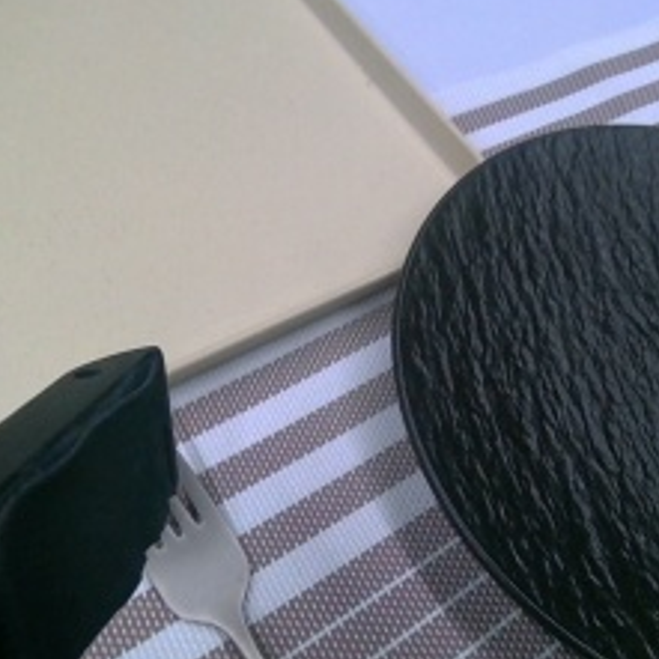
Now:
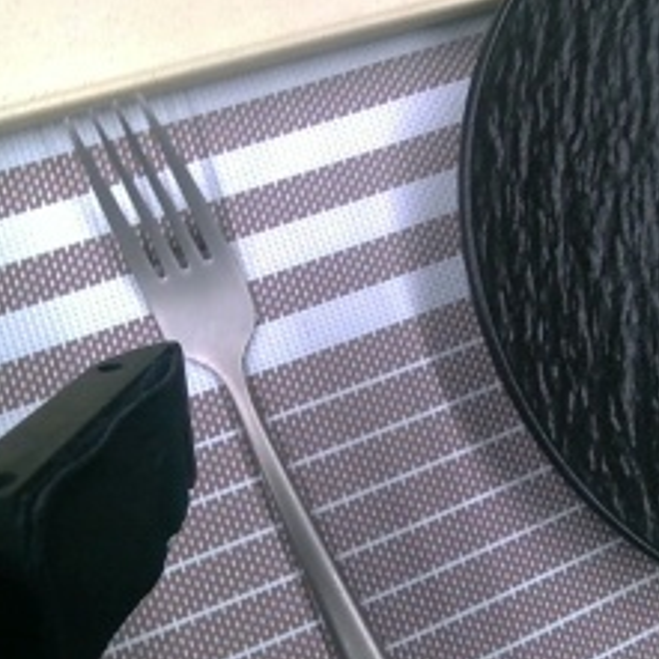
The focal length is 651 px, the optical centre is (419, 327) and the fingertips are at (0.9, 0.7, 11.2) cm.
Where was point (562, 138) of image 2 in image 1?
[475, 357]
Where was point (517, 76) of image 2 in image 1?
[426, 319]
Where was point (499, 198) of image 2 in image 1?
[436, 411]
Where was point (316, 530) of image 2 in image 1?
out of view
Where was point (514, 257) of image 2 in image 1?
[462, 455]
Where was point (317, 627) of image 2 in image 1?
out of view
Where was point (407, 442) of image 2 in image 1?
[412, 655]
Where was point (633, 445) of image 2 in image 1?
[618, 597]
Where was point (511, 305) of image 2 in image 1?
[470, 495]
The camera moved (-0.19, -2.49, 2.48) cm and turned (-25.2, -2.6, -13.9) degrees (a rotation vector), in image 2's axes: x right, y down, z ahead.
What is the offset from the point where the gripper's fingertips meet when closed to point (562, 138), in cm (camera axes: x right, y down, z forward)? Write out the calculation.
In image 1: (475, 357)
Lens distortion: small
Without the rotation = (475, 357) rotated by (25.2, 2.6, 13.9) degrees = (538, 77)
Parallax in y = 77 - 138 = -61 px
Pixels from centre = 77 - 327 = -250 px
Depth = (focal length × move down - pixels from centre × move ahead) / parallax = (651 × (-2.49) - (-250) × 2.48) / (-61) = (-1620.99 - (-620)) / (-61) = -1000.99 / (-61) = 16.4 cm
Right of the camera = (x - centre x) × depth / focal length = (562 - 419) × 16.4 / 651 = 3.6 cm
Down from the camera = (y - centre y) × depth / focal length = (138 - 327) × 16.4 / 651 = -4.8 cm
Offset = (right, down, depth) - fingertips = (3.6, -4.8, 16.4) - (0.9, 0.7, 11.2) = (2.7, -5.5, 5.2) cm
Is that point where the fingertips would close? no
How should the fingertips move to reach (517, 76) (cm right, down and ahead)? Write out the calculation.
In image 1: (426, 319)
Lens distortion: small
Without the rotation = (426, 319) rotated by (25.2, 2.6, 13.9) degrees = (498, 20)
Parallax in y = 20 - 76 = -56 px
Pixels from centre = 20 - 327 = -307 px
Depth = (focal length × move down - pixels from centre × move ahead) / parallax = (651 × (-2.49) - (-307) × 2.48) / (-56) = (-1620.99 - (-761.36)) / (-56) = -859.63 / (-56) = 15.4 cm
Right of the camera = (x - centre x) × depth / focal length = (517 - 419) × 15.4 / 651 = 2.3 cm
Down from the camera = (y - centre y) × depth / focal length = (76 - 327) × 15.4 / 651 = -5.9 cm
Offset = (right, down, depth) - fingertips = (2.3, -5.9, 15.4) - (0.9, 0.7, 11.2) = (1.4, -6.6, 4.2) cm
Is that point where the fingertips would close? no
